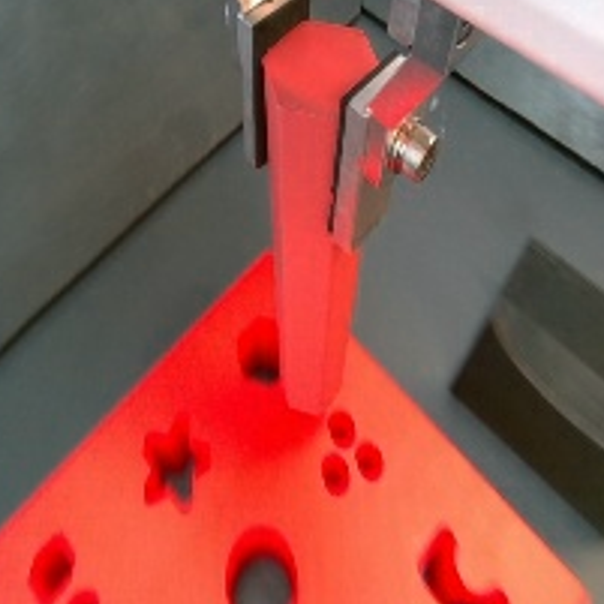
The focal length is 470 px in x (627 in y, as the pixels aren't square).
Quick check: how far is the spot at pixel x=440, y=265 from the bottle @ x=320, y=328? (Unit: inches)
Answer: Bottle not visible
